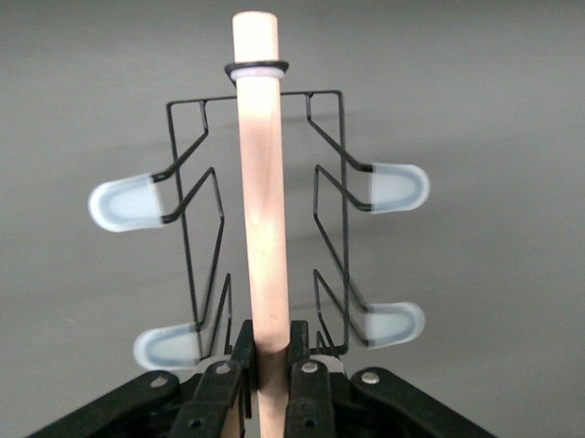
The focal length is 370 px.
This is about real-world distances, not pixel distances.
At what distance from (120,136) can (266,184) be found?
1.164ft

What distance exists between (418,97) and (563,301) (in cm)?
37.9

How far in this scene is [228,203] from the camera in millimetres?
441

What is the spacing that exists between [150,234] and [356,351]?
322 mm

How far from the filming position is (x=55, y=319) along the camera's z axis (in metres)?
0.459

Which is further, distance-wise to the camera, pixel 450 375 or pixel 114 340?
pixel 450 375

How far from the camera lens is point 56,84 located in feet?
1.277

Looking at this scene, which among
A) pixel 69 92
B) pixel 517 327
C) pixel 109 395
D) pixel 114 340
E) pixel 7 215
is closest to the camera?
pixel 109 395

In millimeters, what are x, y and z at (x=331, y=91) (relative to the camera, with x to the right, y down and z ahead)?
(45, -146, 417)

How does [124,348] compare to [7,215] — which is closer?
[7,215]

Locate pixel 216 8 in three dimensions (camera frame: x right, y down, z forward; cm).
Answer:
(-8.0, -22.2, 38.4)

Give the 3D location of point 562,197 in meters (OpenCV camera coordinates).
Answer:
(0.365, -0.029, 0.482)

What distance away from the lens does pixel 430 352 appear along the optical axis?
529 millimetres

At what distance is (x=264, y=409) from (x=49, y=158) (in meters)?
0.398

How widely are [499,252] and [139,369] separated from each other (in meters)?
0.516

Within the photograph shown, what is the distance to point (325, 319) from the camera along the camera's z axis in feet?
1.630

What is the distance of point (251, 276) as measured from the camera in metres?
0.125

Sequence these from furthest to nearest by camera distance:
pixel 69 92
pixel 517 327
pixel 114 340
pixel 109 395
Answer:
pixel 517 327 > pixel 114 340 > pixel 69 92 > pixel 109 395

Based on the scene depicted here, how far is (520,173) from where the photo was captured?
467 mm

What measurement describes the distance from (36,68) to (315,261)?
377mm

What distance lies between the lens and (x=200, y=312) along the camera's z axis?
47.5cm

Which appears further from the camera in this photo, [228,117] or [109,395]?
[228,117]

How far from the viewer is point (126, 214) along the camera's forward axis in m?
0.141
